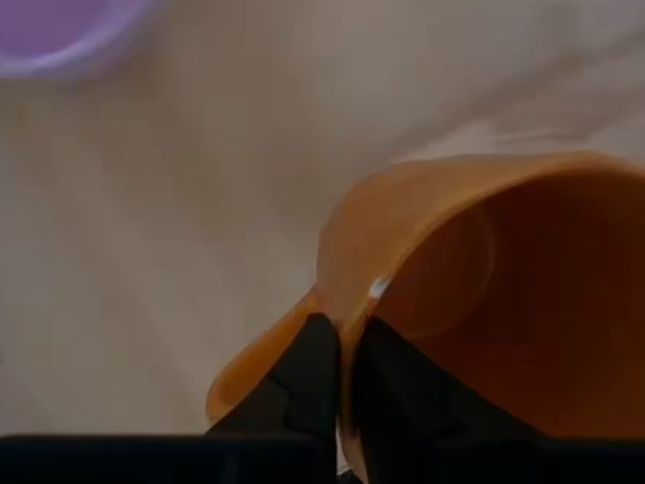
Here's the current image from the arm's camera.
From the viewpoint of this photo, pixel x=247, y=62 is 24.2 centimeters away.
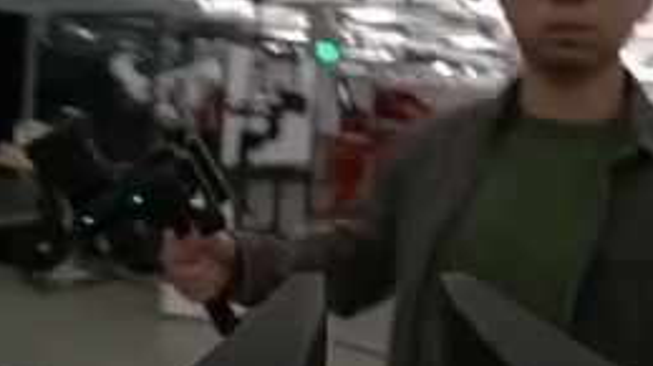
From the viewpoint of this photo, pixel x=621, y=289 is 86.3 centimeters away.
